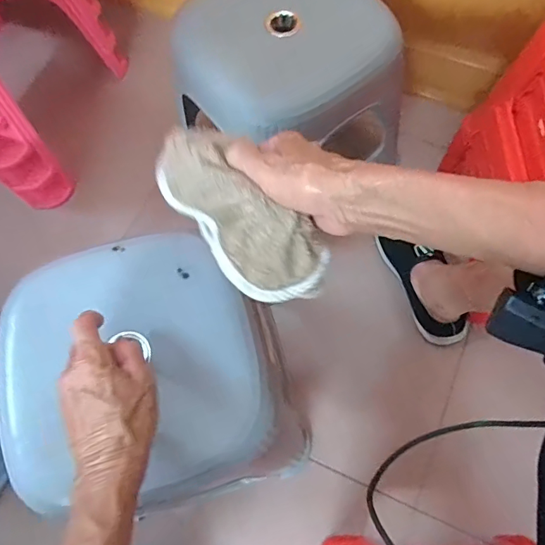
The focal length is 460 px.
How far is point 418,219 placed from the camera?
28.8 cm

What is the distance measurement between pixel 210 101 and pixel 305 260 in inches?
13.53

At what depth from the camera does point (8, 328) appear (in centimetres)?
46.3

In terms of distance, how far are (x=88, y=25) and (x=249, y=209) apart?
69.0cm

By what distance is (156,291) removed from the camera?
0.469 metres

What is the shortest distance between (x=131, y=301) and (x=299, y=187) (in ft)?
0.792

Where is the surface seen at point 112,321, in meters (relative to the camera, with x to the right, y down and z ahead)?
(-0.159, 0.049, 0.461)

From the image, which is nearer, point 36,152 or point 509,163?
point 509,163

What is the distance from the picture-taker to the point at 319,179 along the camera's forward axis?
0.992 feet

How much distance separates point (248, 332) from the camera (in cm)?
44.5

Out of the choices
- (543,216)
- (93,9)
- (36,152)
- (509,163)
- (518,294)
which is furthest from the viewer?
(93,9)

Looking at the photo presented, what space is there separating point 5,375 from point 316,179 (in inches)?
14.35

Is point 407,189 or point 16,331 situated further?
point 16,331

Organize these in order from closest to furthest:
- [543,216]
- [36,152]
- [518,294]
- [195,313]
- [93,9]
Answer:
[543,216] < [518,294] < [195,313] < [36,152] < [93,9]

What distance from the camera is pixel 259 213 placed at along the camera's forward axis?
0.338m

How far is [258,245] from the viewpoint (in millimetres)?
344

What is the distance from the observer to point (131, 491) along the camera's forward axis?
0.310 m

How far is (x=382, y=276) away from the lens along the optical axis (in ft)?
2.565

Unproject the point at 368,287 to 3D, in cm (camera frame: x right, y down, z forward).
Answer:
(16.1, 2.4, 77.4)

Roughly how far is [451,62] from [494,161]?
264 mm

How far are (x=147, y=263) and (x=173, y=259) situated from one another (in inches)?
1.08

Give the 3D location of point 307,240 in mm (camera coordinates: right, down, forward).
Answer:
(27, -24, 347)

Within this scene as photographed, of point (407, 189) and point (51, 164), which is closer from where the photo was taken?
point (407, 189)
